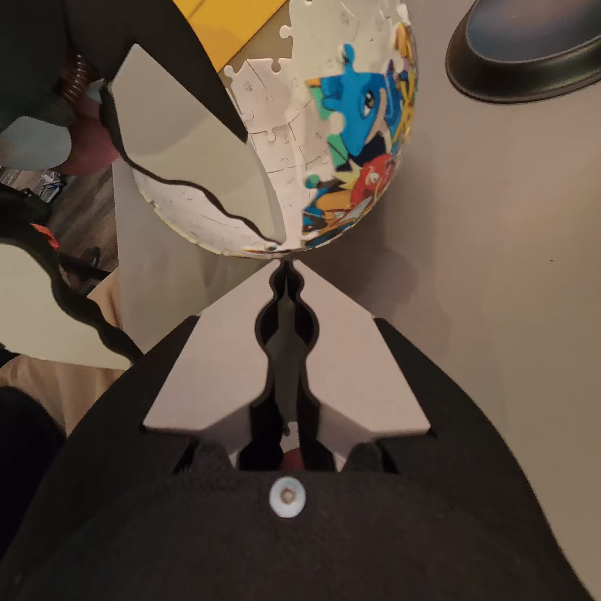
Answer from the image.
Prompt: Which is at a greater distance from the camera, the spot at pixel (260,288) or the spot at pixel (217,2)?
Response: The spot at pixel (217,2)

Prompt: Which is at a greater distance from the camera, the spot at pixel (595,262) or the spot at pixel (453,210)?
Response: The spot at pixel (453,210)

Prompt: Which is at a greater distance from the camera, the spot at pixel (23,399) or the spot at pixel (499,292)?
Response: The spot at pixel (23,399)

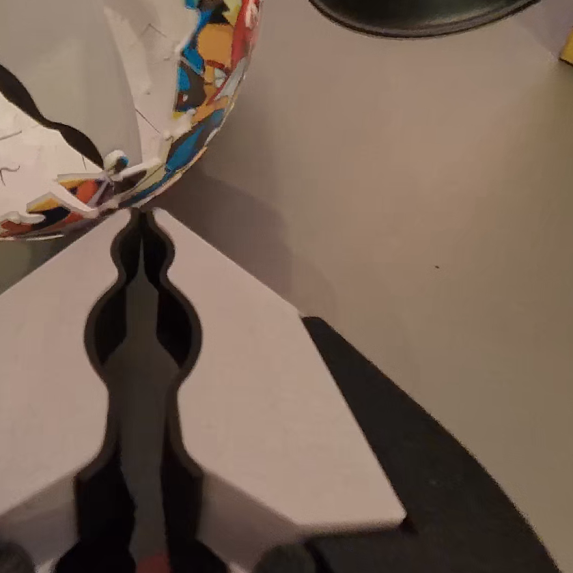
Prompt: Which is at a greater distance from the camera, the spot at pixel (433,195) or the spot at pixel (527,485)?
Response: The spot at pixel (433,195)

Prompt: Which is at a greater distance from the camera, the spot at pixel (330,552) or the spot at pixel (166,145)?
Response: The spot at pixel (166,145)

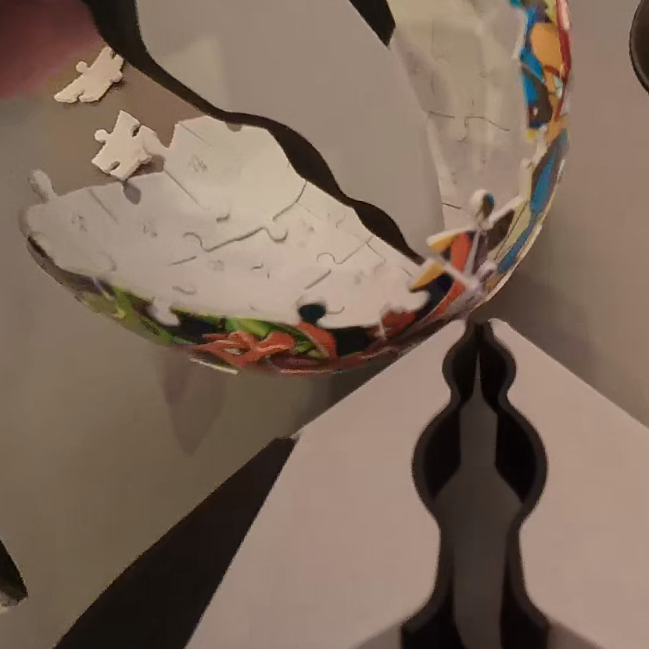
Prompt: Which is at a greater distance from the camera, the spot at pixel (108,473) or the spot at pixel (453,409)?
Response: The spot at pixel (108,473)

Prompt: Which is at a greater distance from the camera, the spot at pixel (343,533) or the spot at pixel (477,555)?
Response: The spot at pixel (477,555)

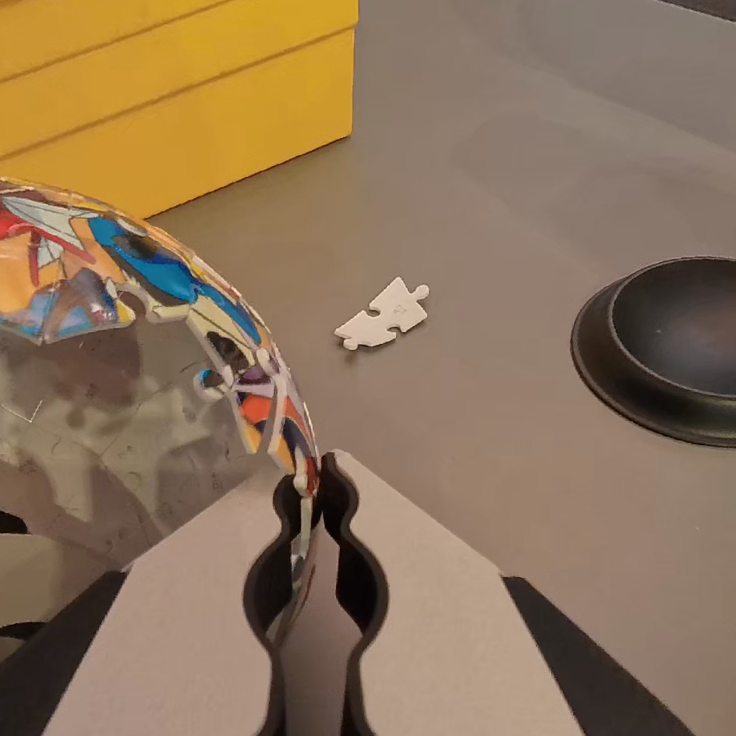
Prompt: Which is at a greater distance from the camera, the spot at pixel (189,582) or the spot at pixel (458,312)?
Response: The spot at pixel (458,312)

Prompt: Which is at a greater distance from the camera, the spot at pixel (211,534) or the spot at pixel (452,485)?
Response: The spot at pixel (452,485)

